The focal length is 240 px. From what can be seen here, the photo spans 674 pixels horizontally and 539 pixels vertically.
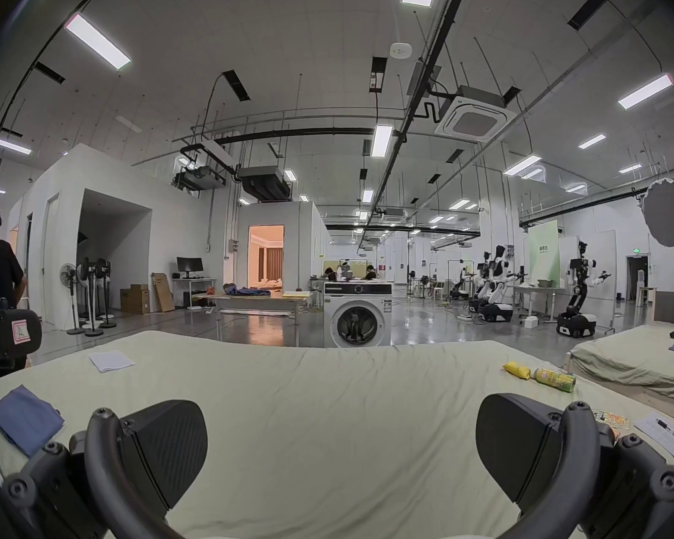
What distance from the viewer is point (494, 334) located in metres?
3.24

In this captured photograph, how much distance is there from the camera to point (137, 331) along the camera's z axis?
9.451ft

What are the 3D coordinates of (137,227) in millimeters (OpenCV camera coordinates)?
(-4680, -1042, 4358)

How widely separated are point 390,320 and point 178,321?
4.02 meters

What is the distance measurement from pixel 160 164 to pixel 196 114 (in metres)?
2.81

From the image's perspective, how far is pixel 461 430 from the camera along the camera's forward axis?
0.42 meters

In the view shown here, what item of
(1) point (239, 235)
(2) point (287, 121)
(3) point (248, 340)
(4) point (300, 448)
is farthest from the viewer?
(1) point (239, 235)

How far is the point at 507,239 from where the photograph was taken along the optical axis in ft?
19.60

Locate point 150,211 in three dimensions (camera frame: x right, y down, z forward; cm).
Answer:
(-427.6, -137.0, 438.1)

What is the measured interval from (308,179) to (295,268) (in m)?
4.22

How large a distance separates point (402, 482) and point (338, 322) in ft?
5.81

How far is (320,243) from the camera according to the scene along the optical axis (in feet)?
26.02

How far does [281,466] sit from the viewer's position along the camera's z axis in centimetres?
33.8

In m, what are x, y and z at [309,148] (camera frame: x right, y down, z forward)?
(-0.983, -4.178, 7.658)

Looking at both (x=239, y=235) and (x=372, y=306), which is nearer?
(x=372, y=306)

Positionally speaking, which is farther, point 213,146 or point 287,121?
point 287,121

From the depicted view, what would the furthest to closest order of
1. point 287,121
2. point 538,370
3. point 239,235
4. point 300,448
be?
point 239,235, point 287,121, point 538,370, point 300,448

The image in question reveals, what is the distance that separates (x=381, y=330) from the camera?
2025mm

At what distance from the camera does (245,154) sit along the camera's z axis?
6574 millimetres

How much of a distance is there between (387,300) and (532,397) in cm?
156.1

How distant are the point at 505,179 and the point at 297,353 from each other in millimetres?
8125

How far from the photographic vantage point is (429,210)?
28.198 feet

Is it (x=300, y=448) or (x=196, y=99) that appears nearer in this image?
(x=300, y=448)
